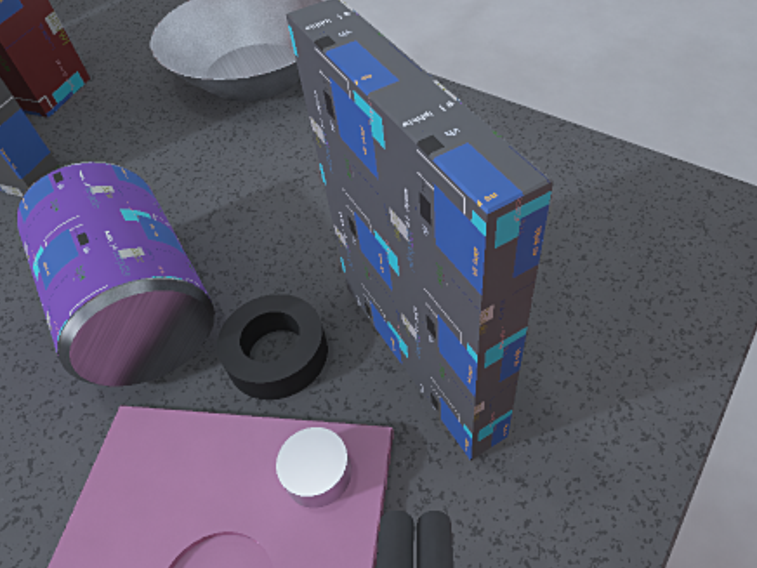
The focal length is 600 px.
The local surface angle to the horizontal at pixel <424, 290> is 90°.
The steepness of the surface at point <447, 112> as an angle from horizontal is 0°.
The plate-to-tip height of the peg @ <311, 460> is 16 mm.
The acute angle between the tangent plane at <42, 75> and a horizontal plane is 90°.
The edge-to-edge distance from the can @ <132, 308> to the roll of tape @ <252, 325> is 5 mm.
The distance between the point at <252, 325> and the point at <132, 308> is 66 mm.
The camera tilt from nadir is 38°.
